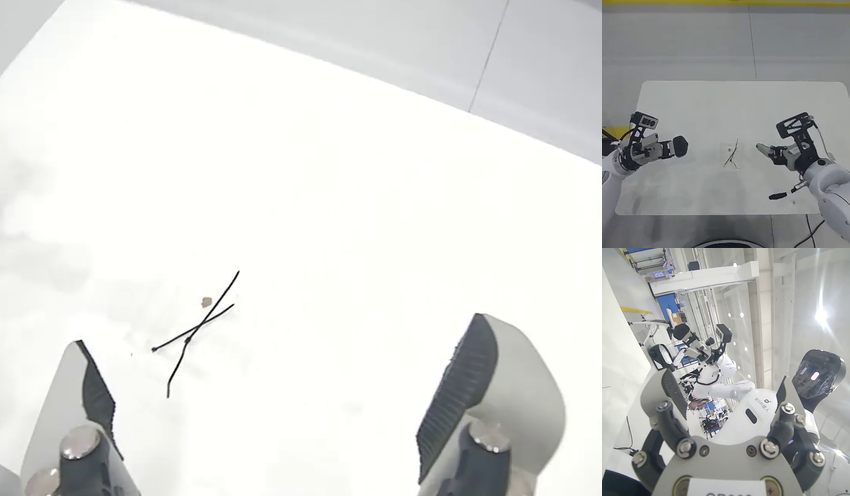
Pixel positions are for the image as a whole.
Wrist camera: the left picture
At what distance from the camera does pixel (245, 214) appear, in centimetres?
44.5 centimetres

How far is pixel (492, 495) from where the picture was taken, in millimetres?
63 millimetres

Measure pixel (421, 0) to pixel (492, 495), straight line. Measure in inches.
68.2 inches

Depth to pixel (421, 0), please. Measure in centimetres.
144.9 centimetres

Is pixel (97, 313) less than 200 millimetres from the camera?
No

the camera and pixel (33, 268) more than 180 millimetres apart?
Yes

